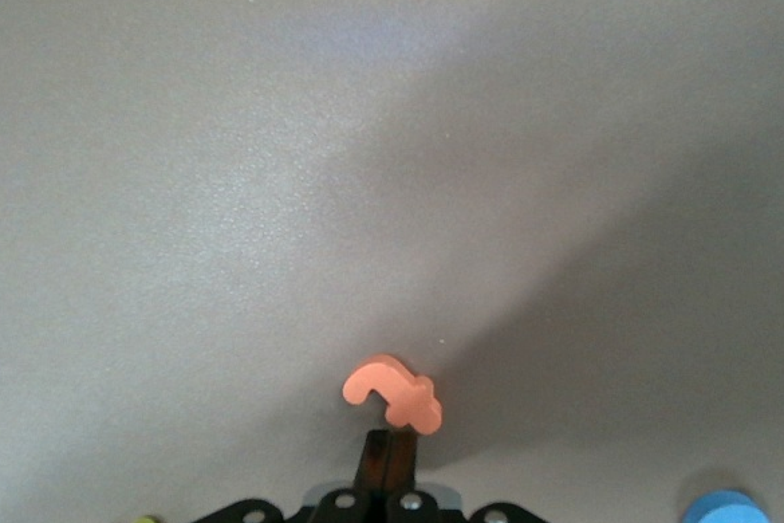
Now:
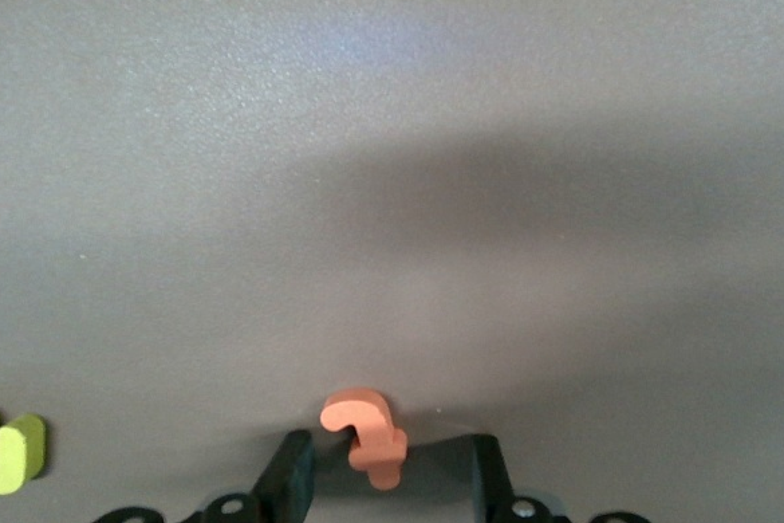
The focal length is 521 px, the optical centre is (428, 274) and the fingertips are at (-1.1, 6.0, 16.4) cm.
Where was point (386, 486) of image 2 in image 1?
[431, 428]
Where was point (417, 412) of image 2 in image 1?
[429, 354]
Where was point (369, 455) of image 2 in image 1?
[400, 407]
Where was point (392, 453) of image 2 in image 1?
[423, 398]
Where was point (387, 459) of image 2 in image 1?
[422, 405]
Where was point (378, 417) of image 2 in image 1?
[394, 374]
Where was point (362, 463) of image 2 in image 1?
[398, 417]
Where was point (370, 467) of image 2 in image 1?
[408, 417]
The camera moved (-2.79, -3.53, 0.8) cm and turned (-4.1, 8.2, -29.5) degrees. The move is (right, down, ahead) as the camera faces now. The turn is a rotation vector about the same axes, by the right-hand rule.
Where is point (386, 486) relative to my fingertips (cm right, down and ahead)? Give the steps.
Match in image 1: (431, 428)
Lens distortion: small
Corrected for the turn = (431, 428) rotated by (4.1, -8.2, 29.5) degrees = (292, 355)
Shift in y = 355 - 486 = -131 px
Pixels from centre = 355 - 274 = 81 px
Depth = (focal length × move down - pixels from centre × move ahead) / shift = (521 × (-3.53) - 81 × 0.8) / (-131) = (-1839.13 - 64.8) / (-131) = -1903.93 / (-131) = 14.5 cm
Right of the camera = (x - centre x) × depth / focal length = (386 - 428) × 14.5 / 521 = -1.2 cm
Down from the camera = (y - centre y) × depth / focal length = (486 - 274) × 14.5 / 521 = 5.9 cm
Offset = (right, down, depth) - fingertips = (-1.2, 5.9, 14.5) - (-1.1, 6.0, 16.4) = (-0.1, -0.1, -1.9) cm
Between the fingers? yes
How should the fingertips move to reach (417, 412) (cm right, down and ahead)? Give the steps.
Match in image 1: (429, 354)
Lens distortion: small
Corrected for the turn = (429, 354) rotated by (4.1, -8.2, 29.5) degrees = (327, 290)
Shift in y = 290 - 412 = -122 px
Pixels from centre = 290 - 274 = 16 px
Depth = (focal length × move down - pixels from centre × move ahead) / shift = (521 × (-3.53) - 16 × 0.8) / (-122) = (-1839.13 - 12.8) / (-122) = -1851.93 / (-122) = 15.2 cm
Right of the camera = (x - centre x) × depth / focal length = (417 - 428) × 15.2 / 521 = -0.3 cm
Down from the camera = (y - centre y) × depth / focal length = (412 - 274) × 15.2 / 521 = 4.0 cm
Offset = (right, down, depth) - fingertips = (-0.3, 4.0, 15.2) - (-1.1, 6.0, 16.4) = (0.8, -2.0, -1.2) cm
Between the fingers? no
